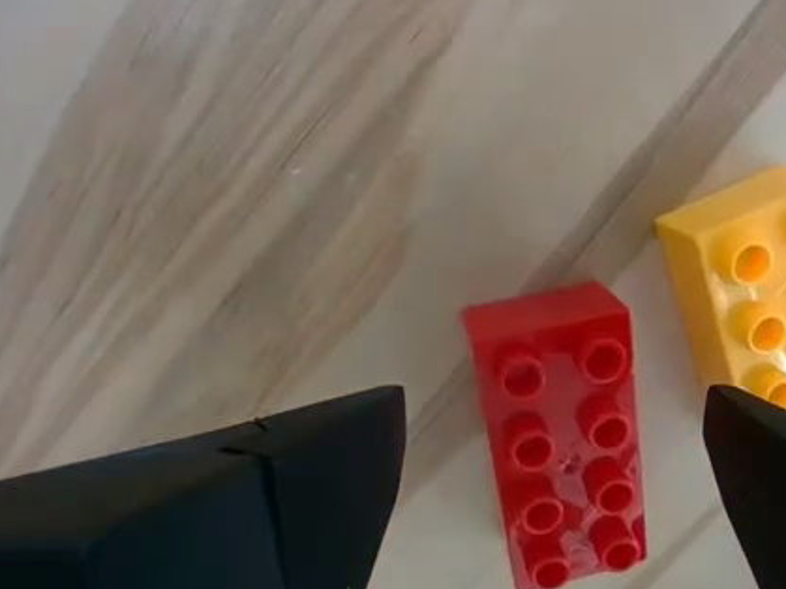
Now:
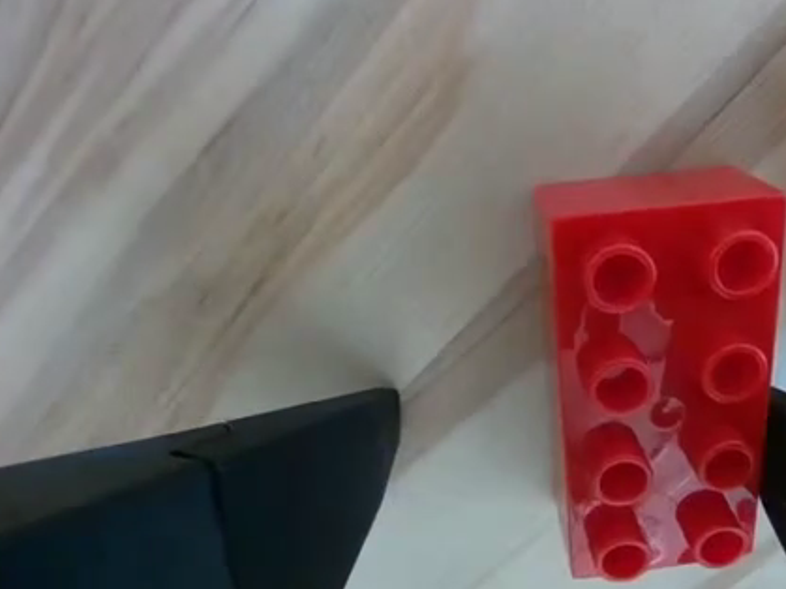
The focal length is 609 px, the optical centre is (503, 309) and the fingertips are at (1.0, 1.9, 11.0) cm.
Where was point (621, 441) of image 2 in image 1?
[539, 487]
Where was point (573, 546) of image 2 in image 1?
[515, 569]
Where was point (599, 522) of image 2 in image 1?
[530, 548]
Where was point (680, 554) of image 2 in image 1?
[593, 565]
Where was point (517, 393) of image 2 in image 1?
[464, 458]
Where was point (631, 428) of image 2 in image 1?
[545, 477]
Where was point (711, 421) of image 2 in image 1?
[601, 467]
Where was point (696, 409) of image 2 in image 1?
[589, 460]
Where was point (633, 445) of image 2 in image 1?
[547, 489]
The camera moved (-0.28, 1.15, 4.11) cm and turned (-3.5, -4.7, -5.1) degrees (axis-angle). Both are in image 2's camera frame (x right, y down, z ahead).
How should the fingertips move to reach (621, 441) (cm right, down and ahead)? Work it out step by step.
Same point in image 1: (539, 487)
Lens distortion: small
Without the rotation = (539, 487) rotated by (3.5, 4.7, 5.1) degrees = (574, 453)
Disparity in x = 574 - 621 = -47 px
Pixels from centre = 574 - 503 = 71 px
Depth = (focal length * move right - pixels from centre * move ahead) / disparity = (609 * (-0.28) - 71 * 4.11) / (-47) = (-170.52 - 291.81) / (-47) = -462.33 / (-47) = 9.8 cm
Right of the camera = (x - centre x) * depth / focal length = (621 - 503) * 9.8 / 609 = 1.9 cm
Down from the camera = (y - centre y) * depth / focal length = (441 - 309) * 9.8 / 609 = 2.1 cm
From the fingertips = (right, down, depth) - fingertips = (1.9, 2.1, 9.8) - (1.0, 1.9, 11.0) = (0.9, 0.2, -1.2) cm
Is that point where the fingertips would close? yes
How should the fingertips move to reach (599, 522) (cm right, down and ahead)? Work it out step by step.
Same point in image 1: (530, 548)
Lens distortion: small
Without the rotation = (530, 548) rotated by (3.5, 4.7, 5.1) degrees = (560, 511)
Disparity in x = 560 - 599 = -39 px
Pixels from centre = 560 - 503 = 57 px
Depth = (focal length * move right - pixels from centre * move ahead) / disparity = (609 * (-0.28) - 57 * 4.11) / (-39) = (-170.52 - 234.27) / (-39) = -404.79 / (-39) = 10.4 cm
Right of the camera = (x - centre x) * depth / focal length = (599 - 503) * 10.4 / 609 = 1.6 cm
Down from the camera = (y - centre y) * depth / focal length = (522 - 309) * 10.4 / 609 = 3.6 cm
From the fingertips = (right, down, depth) - fingertips = (1.6, 3.6, 10.4) - (1.0, 1.9, 11.0) = (0.6, 1.7, -0.6) cm
Is that point where the fingertips would close? maybe
